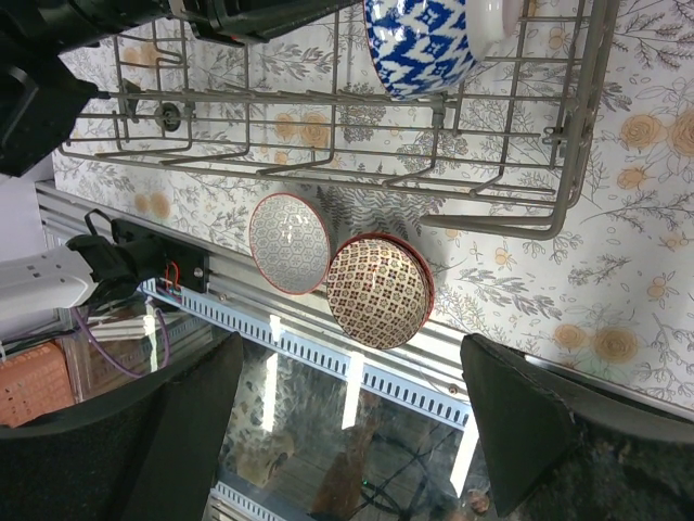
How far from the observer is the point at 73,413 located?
0.06m

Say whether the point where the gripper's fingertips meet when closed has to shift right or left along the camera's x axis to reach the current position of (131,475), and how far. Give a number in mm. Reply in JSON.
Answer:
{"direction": "left", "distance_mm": 39}

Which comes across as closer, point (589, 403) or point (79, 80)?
point (589, 403)

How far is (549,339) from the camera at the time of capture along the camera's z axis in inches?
17.64

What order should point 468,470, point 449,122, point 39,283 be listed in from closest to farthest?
point 449,122 → point 39,283 → point 468,470

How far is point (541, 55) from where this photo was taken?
1.233ft

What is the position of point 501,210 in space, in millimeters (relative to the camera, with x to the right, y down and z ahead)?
(153, -56, 430)

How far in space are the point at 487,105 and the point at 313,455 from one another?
54.6 centimetres

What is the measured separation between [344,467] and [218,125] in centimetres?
51.9

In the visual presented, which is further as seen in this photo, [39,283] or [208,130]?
[208,130]

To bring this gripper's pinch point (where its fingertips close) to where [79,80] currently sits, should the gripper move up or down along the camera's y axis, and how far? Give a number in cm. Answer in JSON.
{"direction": "up", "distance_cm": 13.6}

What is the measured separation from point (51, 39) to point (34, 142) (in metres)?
0.07

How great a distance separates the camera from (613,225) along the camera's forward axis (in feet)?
1.28

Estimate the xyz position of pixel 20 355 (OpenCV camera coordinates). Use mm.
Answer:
(-631, 171, 800)

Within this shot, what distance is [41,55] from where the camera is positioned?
0.803 feet

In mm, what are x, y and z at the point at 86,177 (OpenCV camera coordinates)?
(-439, -146, 697)

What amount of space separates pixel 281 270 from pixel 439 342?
0.681ft

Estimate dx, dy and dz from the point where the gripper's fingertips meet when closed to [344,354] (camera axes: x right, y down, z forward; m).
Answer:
(-0.008, 0.100, 0.422)

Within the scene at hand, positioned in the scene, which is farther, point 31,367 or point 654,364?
point 31,367

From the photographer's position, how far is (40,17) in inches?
8.80

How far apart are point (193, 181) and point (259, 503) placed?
57.1 cm

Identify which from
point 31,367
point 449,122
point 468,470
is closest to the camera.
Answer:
point 449,122

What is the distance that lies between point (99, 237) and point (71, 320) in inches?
14.98

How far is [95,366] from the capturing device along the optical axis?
33.89 inches

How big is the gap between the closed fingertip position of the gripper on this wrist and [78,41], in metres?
0.23

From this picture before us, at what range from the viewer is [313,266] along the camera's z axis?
49.0cm

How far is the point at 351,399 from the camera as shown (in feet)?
1.93
